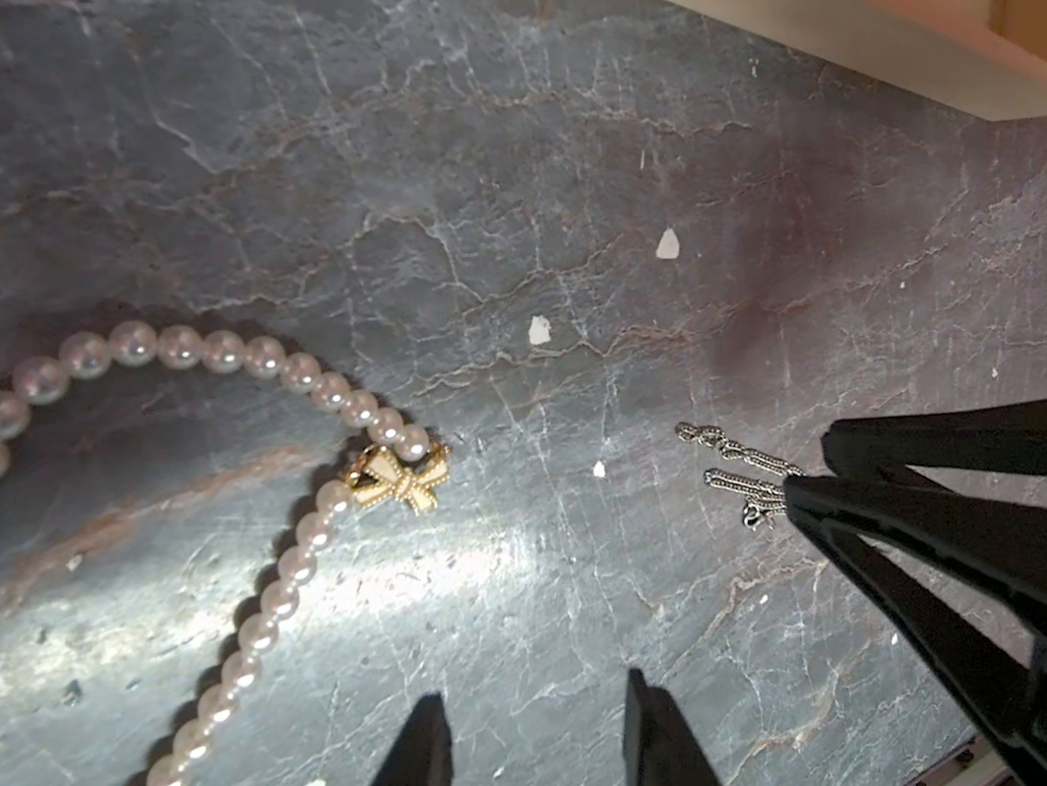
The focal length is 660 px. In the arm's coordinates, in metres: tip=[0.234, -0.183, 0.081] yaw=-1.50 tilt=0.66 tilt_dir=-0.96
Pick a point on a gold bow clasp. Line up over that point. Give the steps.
Gold bow clasp: at (400, 479)
Where the gripper would land: (373, 543)
Gap right in the picture ≈ 0.004 m
Gap up in the picture ≈ 0.016 m
Picture right, in the arm's axes = (cos(yaw), sin(yaw)) = (cos(-1.50), sin(-1.50)) = (0.071, -0.997)
Picture up, in the arm's axes = (-sin(yaw), cos(yaw)) = (0.997, 0.071)
Move = gap right × picture right + gap up × picture up = 0.004 × (0.071, -0.997) + 0.016 × (0.997, 0.071) = (0.016, -0.003) m
New position = tip + move = (0.234, -0.183) + (0.016, -0.003) = (0.250, -0.186) m
Length of the move = √(0.016² + (-0.003)²) = 0.016 m
Lined up to begin with (within 0.02 m)? 0.016 < 0.02, so yes
